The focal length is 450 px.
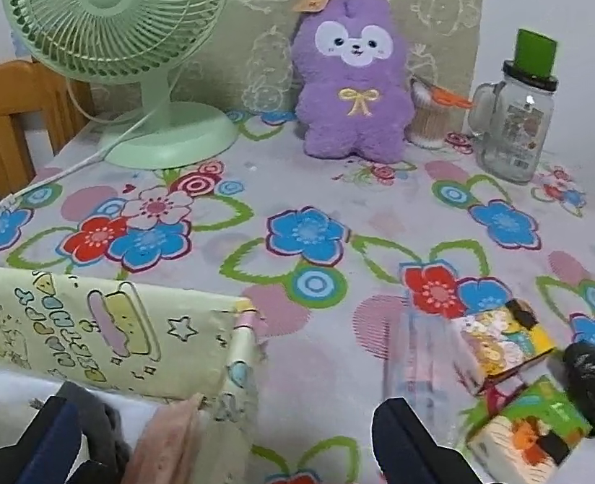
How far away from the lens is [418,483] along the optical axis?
0.281ft

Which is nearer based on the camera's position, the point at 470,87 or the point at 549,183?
the point at 549,183

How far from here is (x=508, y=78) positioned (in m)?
0.463

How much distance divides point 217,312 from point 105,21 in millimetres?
301

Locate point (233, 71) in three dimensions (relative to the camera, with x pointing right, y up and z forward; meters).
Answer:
(-0.083, 0.242, 0.594)

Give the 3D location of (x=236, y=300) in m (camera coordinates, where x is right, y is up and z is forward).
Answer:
(-0.026, -0.025, 0.189)

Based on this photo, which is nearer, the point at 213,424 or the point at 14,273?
the point at 213,424

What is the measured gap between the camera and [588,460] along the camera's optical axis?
22.8cm

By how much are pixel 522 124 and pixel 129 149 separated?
0.462m

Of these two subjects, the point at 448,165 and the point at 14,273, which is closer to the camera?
the point at 14,273

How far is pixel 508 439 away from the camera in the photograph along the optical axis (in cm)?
21.6

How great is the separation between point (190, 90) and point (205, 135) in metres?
0.155

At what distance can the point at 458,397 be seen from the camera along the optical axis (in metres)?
0.269

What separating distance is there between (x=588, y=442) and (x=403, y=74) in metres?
0.431

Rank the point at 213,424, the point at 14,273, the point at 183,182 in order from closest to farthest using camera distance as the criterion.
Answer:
the point at 213,424 → the point at 14,273 → the point at 183,182

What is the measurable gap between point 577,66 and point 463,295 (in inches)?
18.89

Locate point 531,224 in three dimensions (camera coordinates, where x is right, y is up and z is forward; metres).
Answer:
(0.260, 0.025, 0.444)

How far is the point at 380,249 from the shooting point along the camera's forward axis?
385 mm

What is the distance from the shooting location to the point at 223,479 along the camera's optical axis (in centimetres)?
12.9

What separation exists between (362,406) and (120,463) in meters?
0.146

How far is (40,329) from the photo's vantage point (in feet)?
0.668

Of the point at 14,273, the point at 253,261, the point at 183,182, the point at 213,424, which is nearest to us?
the point at 213,424

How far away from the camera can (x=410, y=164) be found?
52.1 centimetres
